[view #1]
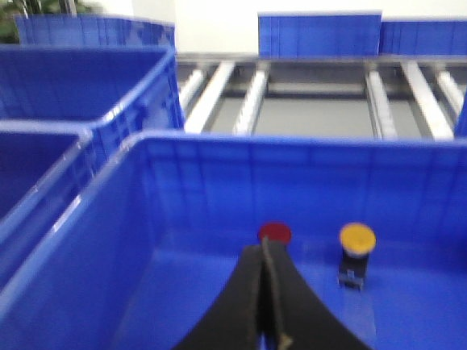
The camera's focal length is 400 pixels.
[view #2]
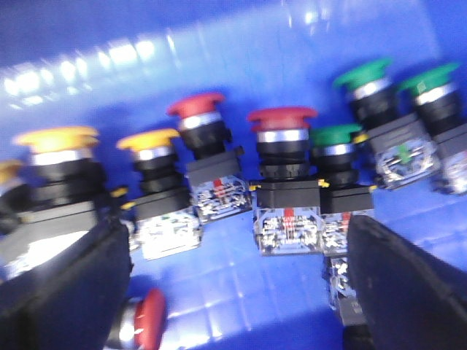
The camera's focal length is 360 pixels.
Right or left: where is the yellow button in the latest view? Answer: left
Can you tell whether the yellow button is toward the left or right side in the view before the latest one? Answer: right
